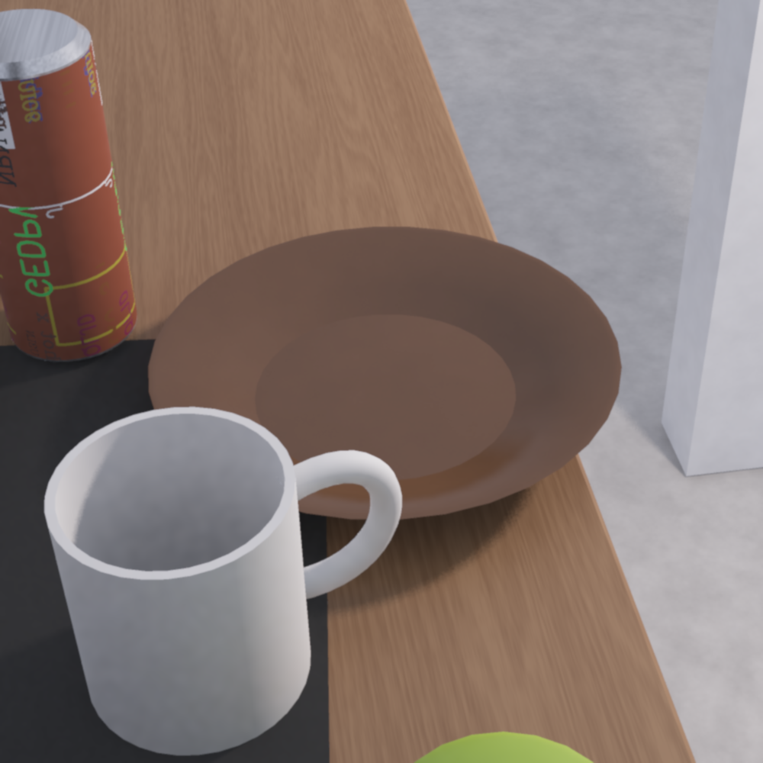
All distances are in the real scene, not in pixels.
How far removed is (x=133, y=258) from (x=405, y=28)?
0.877ft

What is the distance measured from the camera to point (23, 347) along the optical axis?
566 mm

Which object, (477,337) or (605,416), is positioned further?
(477,337)

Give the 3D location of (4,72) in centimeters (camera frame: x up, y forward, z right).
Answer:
(10.8, 48.4, -13.2)

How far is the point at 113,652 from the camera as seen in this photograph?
0.39 meters

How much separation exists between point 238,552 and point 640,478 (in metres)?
1.50

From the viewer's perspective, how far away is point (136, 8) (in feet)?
2.76

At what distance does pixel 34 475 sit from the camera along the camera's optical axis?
516 millimetres

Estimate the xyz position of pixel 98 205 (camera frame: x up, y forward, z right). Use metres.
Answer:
(0.068, 0.531, -0.109)

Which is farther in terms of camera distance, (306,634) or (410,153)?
(410,153)

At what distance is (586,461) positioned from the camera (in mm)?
1851

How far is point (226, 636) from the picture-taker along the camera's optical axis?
389 millimetres

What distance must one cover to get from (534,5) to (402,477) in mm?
2634

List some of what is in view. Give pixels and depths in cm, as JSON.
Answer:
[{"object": "mug", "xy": [217, 616], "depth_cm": 38.3}, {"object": "can", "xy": [58, 195], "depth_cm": 51.6}]

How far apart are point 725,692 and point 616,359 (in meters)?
1.12

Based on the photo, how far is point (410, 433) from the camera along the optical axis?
1.717 feet

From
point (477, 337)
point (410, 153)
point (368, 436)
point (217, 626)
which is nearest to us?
point (217, 626)

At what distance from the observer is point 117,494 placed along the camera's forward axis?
0.43 meters
